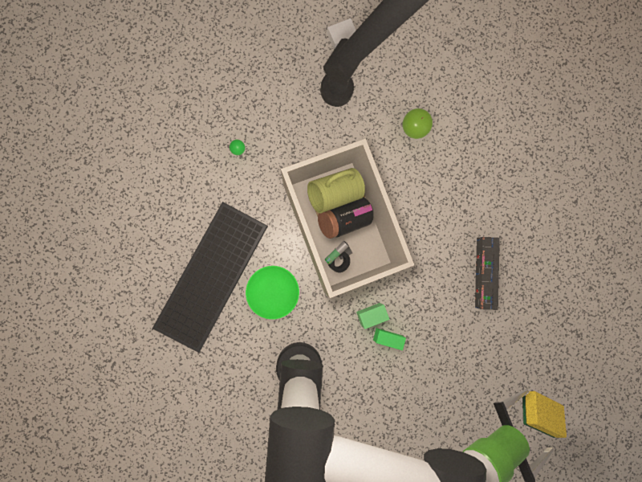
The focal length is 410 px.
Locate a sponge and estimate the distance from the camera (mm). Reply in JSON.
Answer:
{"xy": [544, 414], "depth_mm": 761}

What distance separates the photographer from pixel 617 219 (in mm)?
1123

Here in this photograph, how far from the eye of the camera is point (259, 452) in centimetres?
102.7

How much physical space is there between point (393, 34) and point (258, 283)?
0.756 metres

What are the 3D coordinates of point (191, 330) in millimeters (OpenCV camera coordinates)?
(-320, 221, 1017)

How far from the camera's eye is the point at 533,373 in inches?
42.67

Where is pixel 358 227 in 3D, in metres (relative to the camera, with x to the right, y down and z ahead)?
(0.086, -0.031, 0.955)

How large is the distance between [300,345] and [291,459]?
505 mm

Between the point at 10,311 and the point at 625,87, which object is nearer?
the point at 10,311

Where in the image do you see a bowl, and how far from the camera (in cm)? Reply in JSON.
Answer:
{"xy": [272, 292], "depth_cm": 104.8}

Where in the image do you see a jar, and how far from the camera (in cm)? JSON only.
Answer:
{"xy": [346, 218], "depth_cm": 92.1}

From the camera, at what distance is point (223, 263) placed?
3.383 ft

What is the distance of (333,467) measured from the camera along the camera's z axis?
531mm

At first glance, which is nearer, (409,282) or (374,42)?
(374,42)

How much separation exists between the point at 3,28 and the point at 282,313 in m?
1.010

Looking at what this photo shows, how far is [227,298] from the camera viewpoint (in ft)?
3.378

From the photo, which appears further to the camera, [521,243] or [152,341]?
[521,243]

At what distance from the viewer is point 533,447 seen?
3.520ft

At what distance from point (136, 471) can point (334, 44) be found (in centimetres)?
118.2

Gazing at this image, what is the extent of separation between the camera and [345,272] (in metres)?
1.064

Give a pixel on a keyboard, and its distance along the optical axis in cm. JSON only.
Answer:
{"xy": [210, 277], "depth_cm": 102.7}
